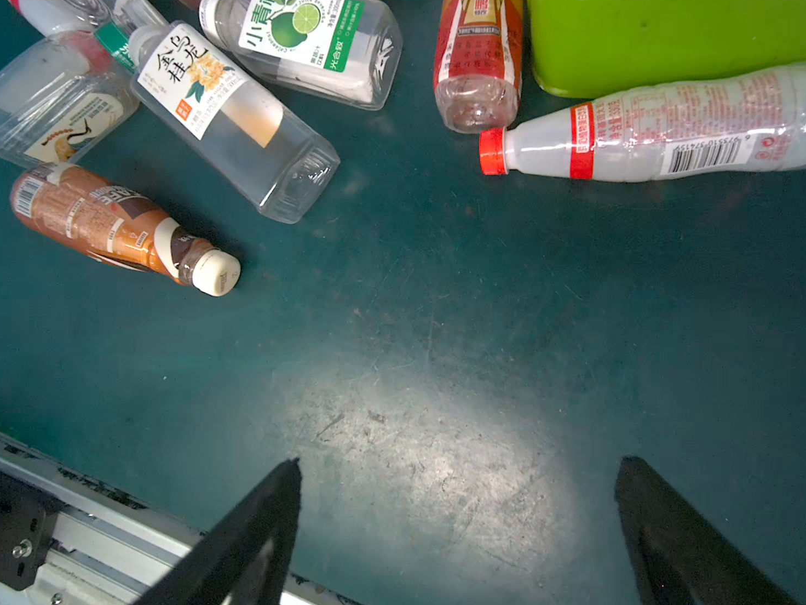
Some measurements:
(1) Moving the osmanthus-label bottle located at <228, 118> only sideways to close the gap with the red cap located at <491, 140>, does it go left or right?
Solution: right
(2) To wedge a folded napkin into the gap between the osmanthus-label bottle located at <228, 118> and the red cap located at <491, 140>, which side of the osmanthus-label bottle located at <228, 118> should it go against, from the camera's view: right or left?
Solution: right
